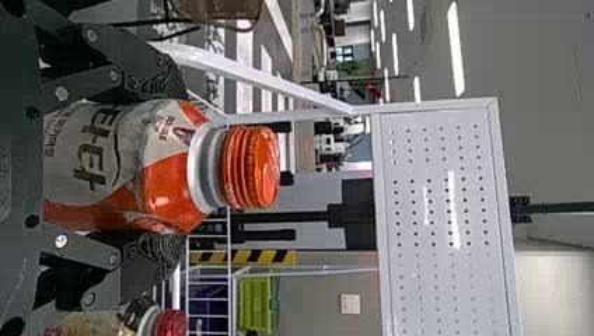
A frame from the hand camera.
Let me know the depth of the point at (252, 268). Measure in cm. About 210.8 cm.
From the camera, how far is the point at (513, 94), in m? About 2.790 m.
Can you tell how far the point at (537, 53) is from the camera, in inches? About 97.6 in.
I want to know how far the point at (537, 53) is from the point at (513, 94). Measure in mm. About 406 mm.
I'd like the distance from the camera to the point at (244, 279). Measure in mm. About 1864 mm.
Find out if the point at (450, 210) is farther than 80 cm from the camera No.
